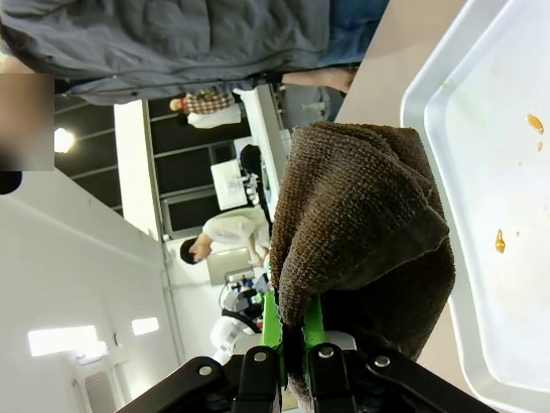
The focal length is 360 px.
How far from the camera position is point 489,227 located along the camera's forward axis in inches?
12.79

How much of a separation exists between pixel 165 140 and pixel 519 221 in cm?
589.2

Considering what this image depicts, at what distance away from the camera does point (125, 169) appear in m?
5.478

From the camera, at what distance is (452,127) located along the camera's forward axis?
35.5cm

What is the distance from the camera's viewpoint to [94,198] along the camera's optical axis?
3622mm

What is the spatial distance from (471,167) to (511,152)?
64 mm

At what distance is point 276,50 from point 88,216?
3394 millimetres

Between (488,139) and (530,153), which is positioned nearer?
(530,153)

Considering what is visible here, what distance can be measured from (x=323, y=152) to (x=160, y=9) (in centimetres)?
49.5

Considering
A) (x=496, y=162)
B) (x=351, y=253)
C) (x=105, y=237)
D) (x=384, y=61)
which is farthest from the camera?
(x=105, y=237)

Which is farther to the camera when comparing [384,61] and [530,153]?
[384,61]

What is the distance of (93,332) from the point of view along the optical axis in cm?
287.0

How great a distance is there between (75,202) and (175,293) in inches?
108.99

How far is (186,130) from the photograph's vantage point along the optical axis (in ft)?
18.849

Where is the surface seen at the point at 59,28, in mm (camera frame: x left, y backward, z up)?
(336, -458, 275)

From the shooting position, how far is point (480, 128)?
308 millimetres

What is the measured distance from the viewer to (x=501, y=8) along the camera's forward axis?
233mm

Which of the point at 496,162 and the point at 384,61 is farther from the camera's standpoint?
the point at 384,61

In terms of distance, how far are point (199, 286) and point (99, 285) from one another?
241.2 centimetres

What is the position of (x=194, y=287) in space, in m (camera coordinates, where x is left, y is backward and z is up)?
(1.249, -5.569, -1.265)

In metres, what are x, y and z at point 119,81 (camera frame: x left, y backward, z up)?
(0.287, -0.611, 0.230)

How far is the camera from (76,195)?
10.494 feet

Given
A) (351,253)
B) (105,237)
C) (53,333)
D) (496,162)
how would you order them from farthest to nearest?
(105,237) → (53,333) → (496,162) → (351,253)
